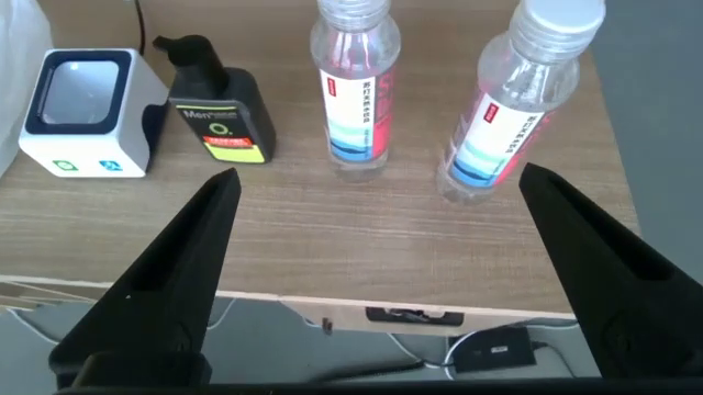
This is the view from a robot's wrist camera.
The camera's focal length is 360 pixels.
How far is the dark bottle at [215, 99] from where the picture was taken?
27.8 cm
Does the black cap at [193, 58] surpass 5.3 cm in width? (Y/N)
N
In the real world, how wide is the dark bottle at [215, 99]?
6.7 cm
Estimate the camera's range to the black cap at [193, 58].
25.2 cm
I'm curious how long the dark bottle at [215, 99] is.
13.6 cm
